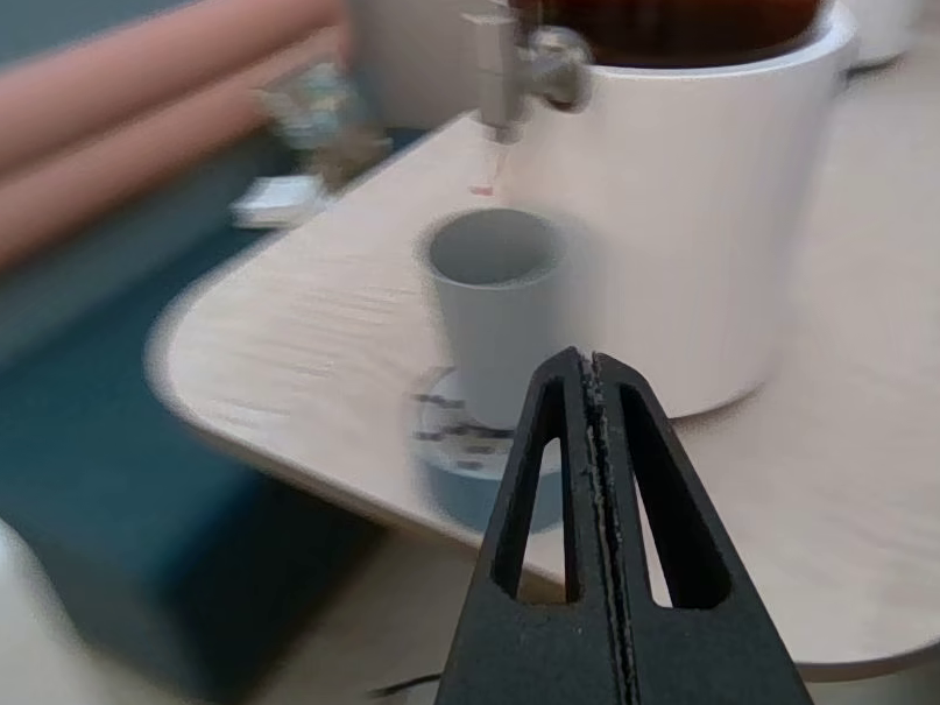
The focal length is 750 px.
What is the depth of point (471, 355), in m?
0.406
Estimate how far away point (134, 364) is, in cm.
110.0
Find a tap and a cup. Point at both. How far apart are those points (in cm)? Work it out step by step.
Tap: pixel (542, 71), depth ≈ 35.4 cm
Cup: pixel (495, 248), depth ≈ 42.4 cm
Difference in the image plane ≈ 7.3 cm
Depth difference = 42.4 − 35.4 = 7.0 cm
Straight-line distance = √(difference in the image plane² + depth difference²) = √(7.3² + 7.0²) = 10.1 cm
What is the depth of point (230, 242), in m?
1.369
